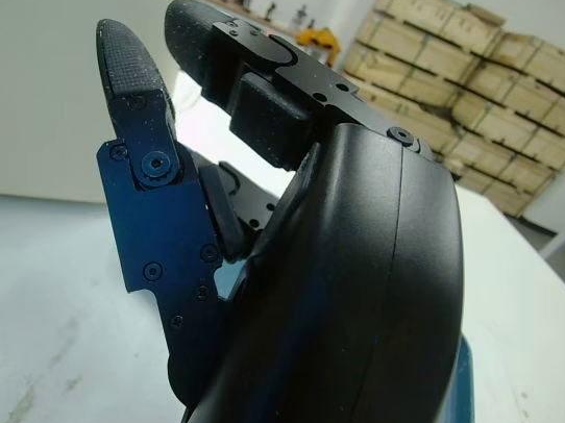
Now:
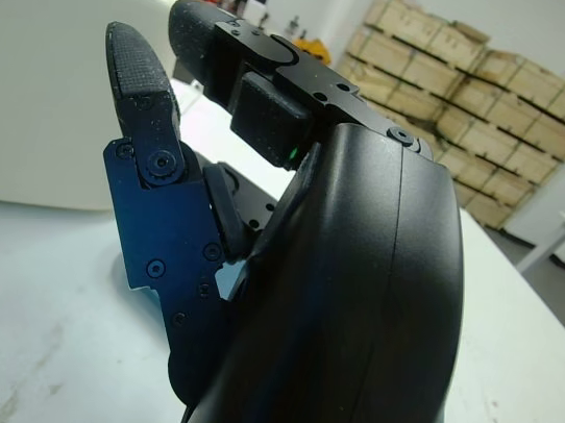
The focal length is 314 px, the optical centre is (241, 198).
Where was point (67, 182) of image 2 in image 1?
[78, 175]
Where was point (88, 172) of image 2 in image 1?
hidden
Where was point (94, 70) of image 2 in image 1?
hidden
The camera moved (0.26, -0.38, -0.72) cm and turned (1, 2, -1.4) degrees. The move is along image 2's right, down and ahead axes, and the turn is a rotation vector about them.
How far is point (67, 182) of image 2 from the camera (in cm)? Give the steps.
Same point in image 1: (78, 175)
Lens distortion: small
With the camera's turn undone = (78, 175) rotated by (-1, -2, 1.4) degrees = (65, 176)
Parallax in y = 176 − 182 = -6 px, too small to triangulate
Depth ≈ 22.0 cm
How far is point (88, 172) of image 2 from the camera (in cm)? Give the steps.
Same point in image 1: hidden, so can't triangulate
Depth ≈ 22.1 cm
